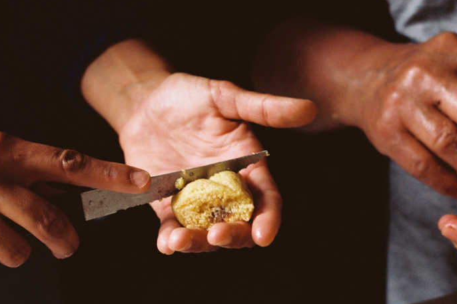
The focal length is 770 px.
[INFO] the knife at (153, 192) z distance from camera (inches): 17.7
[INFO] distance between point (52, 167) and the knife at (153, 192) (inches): 2.4
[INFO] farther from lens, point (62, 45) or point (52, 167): point (62, 45)
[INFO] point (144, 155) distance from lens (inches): 20.4
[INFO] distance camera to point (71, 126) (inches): 22.0
